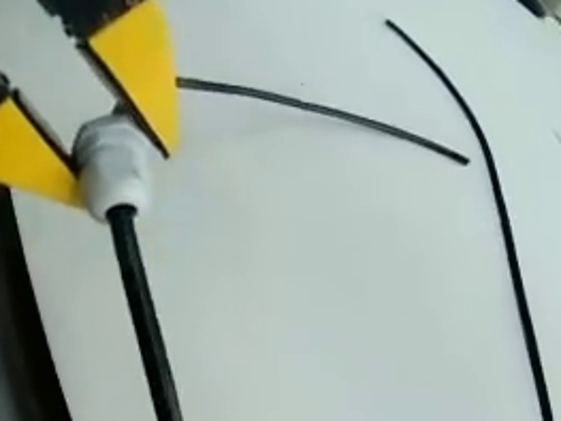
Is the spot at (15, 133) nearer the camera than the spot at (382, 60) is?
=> yes
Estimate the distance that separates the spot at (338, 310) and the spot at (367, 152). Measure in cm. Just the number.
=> 13.3
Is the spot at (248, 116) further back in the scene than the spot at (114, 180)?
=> yes
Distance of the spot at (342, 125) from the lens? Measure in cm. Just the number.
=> 33.5
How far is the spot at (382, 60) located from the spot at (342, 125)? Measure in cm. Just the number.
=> 13.0
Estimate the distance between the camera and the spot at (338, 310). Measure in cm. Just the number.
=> 23.9
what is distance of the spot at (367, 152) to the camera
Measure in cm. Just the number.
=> 32.5
